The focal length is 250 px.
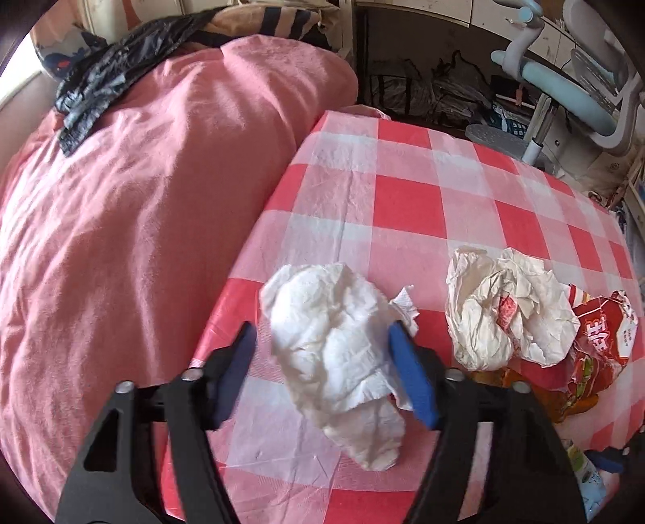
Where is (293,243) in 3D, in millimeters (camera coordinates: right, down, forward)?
(-18, -12, 161)

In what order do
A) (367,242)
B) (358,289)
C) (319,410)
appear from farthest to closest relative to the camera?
(367,242)
(358,289)
(319,410)

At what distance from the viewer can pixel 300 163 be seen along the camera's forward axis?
200mm

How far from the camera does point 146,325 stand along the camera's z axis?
0.383ft

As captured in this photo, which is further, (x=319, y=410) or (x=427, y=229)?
(x=427, y=229)

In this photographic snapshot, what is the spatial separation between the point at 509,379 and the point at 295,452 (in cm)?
12.0

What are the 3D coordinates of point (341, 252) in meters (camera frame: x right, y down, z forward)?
(0.013, -0.006, 0.157)

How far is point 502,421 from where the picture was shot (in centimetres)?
5.0

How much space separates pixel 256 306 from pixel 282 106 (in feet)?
0.71

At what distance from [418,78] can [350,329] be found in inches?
49.95

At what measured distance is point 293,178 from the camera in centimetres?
19.0

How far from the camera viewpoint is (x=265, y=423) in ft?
0.35

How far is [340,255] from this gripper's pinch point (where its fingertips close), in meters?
0.05

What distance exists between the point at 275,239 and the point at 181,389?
0.12 m

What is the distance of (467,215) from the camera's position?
0.17m

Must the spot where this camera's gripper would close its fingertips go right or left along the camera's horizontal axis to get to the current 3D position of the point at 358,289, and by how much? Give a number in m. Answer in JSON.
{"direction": "right", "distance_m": 0.019}

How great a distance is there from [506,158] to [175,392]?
0.35 metres

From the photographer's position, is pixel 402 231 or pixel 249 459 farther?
pixel 402 231

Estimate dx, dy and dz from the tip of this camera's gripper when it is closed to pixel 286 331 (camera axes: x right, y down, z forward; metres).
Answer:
(-0.016, -0.002, -0.016)

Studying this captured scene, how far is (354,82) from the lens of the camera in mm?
350

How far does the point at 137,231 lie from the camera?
12.8cm

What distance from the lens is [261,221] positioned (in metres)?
0.17

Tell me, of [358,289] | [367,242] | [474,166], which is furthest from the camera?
[474,166]

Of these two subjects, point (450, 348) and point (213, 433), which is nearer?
point (213, 433)

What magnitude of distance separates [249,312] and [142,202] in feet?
0.35

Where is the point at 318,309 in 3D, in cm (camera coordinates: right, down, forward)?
(-0.1, 2.2, 11.5)

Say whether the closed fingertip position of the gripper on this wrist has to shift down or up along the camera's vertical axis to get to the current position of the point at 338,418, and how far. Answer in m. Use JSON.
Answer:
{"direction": "down", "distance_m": 0.033}
